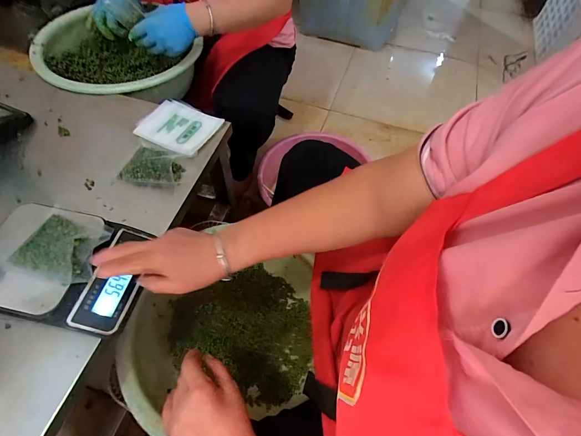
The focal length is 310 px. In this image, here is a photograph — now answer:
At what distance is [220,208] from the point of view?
2.655 ft

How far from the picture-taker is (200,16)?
65.0cm

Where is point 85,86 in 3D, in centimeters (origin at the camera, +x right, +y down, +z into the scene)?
(-44.0, -28.3, 66.7)

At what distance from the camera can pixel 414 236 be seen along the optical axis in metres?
0.270

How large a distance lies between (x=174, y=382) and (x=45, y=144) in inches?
20.37

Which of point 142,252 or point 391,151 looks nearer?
point 142,252

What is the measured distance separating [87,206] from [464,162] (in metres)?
0.557

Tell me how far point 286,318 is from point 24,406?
42.1 cm

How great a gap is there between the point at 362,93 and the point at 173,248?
4.470ft

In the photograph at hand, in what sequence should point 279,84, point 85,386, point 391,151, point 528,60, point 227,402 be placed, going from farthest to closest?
point 528,60
point 391,151
point 279,84
point 85,386
point 227,402

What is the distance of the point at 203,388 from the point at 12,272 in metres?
0.300

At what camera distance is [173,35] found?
65.0cm

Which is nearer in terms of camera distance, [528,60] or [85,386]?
[85,386]

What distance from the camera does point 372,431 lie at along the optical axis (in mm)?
216

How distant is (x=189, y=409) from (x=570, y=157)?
0.382 metres

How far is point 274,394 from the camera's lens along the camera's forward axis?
1.898ft

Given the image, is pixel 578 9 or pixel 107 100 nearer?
pixel 107 100

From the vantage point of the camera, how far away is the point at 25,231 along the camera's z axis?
0.440 m

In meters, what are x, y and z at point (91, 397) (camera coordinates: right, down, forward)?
(-0.490, 0.441, 0.763)

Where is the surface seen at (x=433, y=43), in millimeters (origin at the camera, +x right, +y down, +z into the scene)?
(858, -1048, 1868)

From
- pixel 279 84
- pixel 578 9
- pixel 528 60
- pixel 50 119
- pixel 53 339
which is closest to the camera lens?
pixel 53 339

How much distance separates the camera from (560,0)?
1634mm

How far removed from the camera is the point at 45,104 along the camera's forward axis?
25.53 inches
